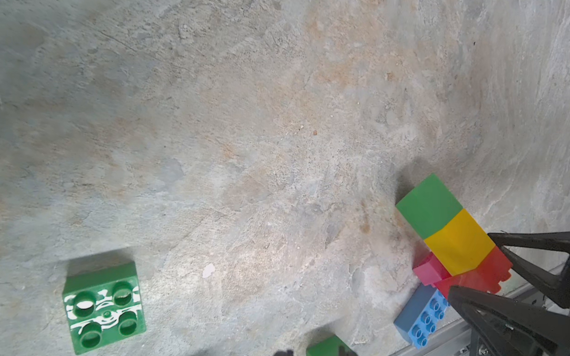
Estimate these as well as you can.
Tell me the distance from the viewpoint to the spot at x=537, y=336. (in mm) 182 mm
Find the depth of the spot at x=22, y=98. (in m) 0.152 m
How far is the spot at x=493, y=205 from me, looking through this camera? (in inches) 14.3 in
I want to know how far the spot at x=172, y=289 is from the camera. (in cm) 19.4 cm
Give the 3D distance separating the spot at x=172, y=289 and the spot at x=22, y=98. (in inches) 4.6 in
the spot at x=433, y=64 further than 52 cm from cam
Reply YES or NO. NO
